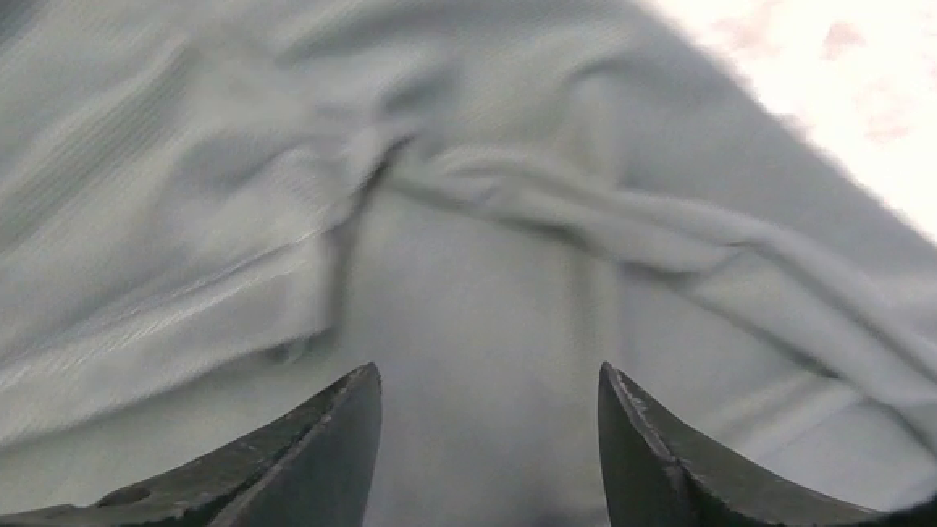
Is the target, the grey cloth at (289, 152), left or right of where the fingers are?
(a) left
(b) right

a

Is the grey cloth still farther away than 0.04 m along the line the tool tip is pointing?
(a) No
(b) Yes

b

